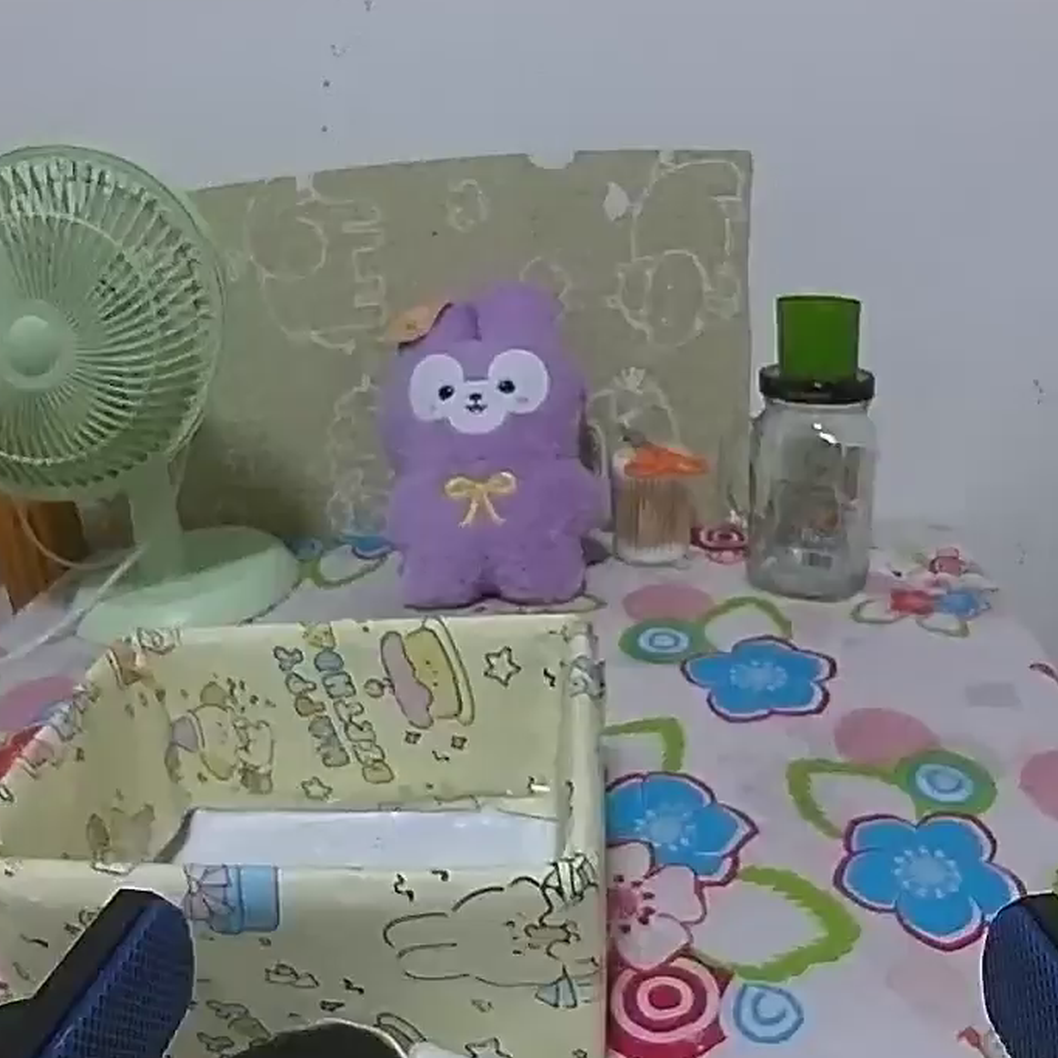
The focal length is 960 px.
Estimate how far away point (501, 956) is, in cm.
24.3
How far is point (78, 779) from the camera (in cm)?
30.8
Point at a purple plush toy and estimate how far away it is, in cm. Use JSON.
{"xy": [494, 501], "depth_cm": 58.3}
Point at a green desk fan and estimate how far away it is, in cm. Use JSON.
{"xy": [54, 291], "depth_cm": 44.0}
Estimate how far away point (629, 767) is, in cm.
44.0
